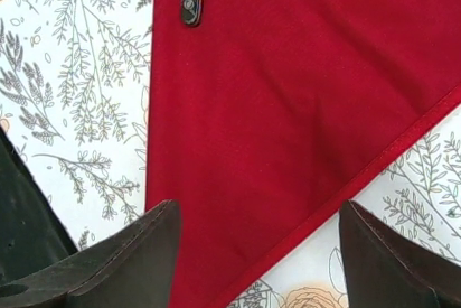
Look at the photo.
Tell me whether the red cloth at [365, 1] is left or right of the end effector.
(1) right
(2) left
1
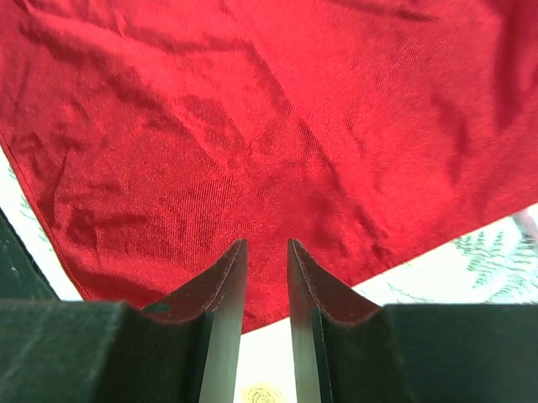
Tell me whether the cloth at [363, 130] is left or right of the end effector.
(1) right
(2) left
1
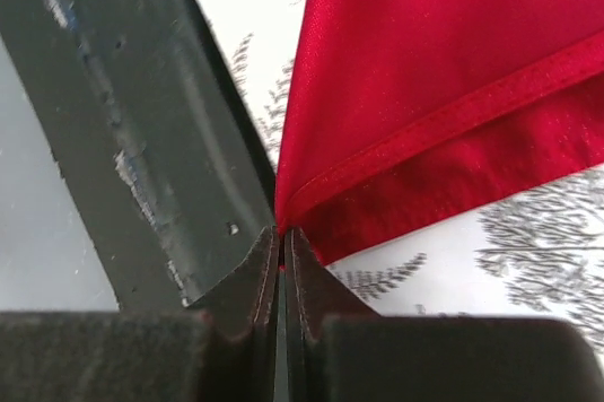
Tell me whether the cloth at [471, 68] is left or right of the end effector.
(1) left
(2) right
2
